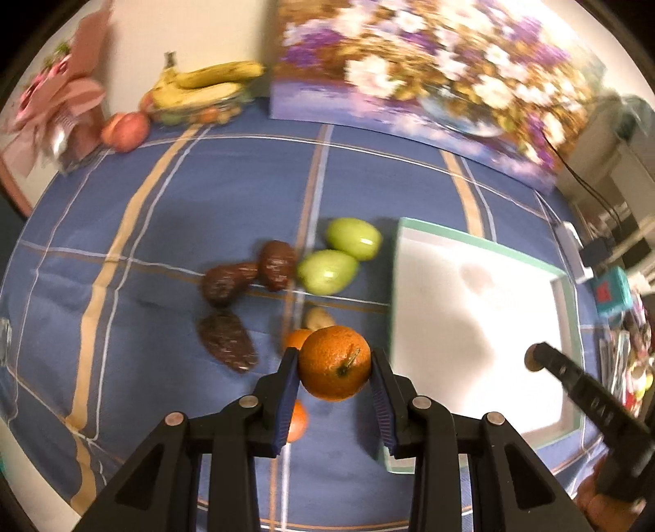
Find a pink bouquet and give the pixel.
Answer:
(61, 110)

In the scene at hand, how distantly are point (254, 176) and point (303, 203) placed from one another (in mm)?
76

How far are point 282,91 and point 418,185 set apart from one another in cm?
25.2

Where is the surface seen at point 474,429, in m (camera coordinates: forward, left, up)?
(0.064, -0.048, -0.047)

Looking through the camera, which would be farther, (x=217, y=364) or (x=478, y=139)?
(x=478, y=139)

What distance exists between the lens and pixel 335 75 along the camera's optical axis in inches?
10.70

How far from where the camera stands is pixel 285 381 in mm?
88

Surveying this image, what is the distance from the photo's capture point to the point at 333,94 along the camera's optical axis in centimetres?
29.9

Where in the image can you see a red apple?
(125, 127)

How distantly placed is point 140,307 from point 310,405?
185mm

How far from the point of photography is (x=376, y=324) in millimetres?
220

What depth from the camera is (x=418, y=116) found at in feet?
1.030

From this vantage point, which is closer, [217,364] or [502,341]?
[217,364]

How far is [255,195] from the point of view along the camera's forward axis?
0.258 m

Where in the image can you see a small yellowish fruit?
(319, 318)

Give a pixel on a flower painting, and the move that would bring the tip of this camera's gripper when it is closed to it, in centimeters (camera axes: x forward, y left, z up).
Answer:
(430, 82), offset (13.0, -14.9, 34.4)

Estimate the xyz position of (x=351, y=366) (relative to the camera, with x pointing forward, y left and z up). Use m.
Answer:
(0.100, -0.008, -0.032)

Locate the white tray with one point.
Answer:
[470,241]

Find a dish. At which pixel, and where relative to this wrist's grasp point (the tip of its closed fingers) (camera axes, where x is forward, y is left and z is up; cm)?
(186, 116), offset (16.7, 24.4, 32.3)

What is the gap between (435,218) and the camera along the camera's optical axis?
274mm

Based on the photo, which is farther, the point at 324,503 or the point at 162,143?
the point at 162,143

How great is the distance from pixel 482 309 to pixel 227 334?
0.250 metres

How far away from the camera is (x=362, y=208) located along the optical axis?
266 millimetres
